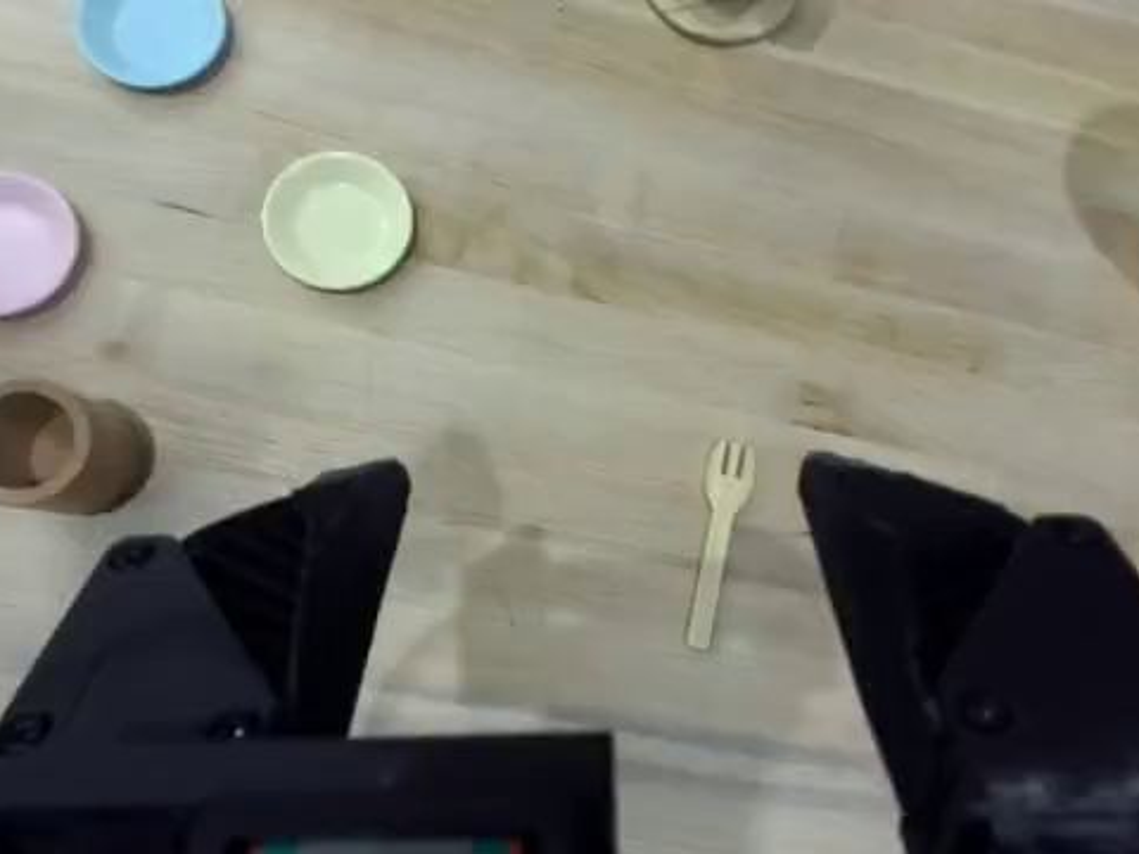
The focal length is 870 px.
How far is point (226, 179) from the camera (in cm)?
47.7
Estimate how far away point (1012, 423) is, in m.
0.51
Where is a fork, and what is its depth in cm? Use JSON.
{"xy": [717, 570], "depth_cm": 46.5}
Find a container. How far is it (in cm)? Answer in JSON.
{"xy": [48, 447], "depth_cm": 42.1}
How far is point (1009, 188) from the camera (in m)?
0.54
